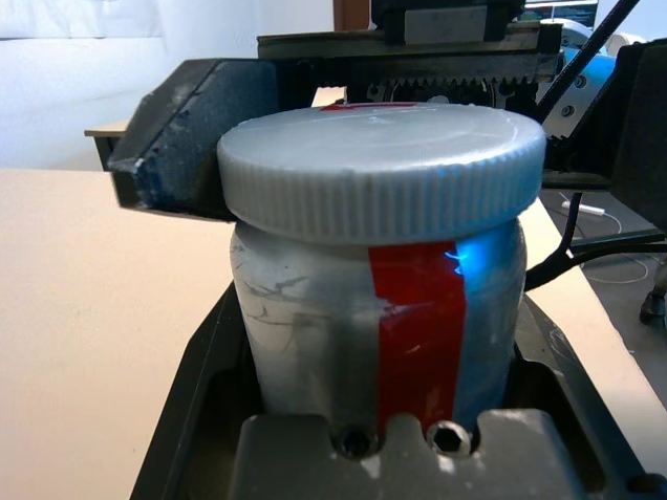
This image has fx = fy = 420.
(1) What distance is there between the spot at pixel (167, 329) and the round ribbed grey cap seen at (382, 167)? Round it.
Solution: 30cm.
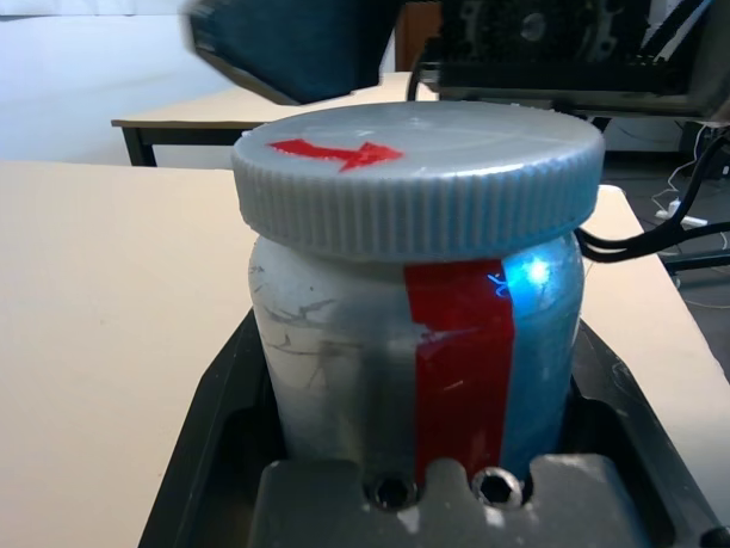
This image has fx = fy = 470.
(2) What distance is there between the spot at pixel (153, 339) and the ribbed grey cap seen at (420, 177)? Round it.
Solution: 31cm.
